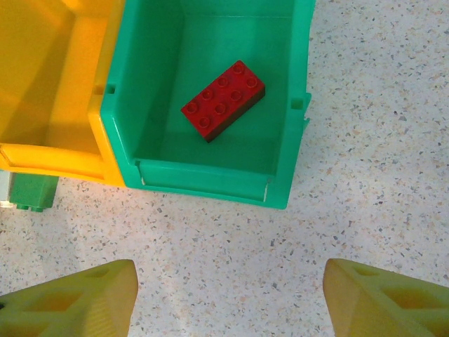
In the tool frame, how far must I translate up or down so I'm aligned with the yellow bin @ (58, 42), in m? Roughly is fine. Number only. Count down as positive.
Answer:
-0.07
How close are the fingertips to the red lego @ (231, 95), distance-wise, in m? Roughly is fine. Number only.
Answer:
0.16
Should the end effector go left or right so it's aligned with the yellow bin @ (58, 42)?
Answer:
left
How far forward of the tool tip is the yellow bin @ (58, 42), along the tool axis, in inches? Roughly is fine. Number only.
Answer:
9
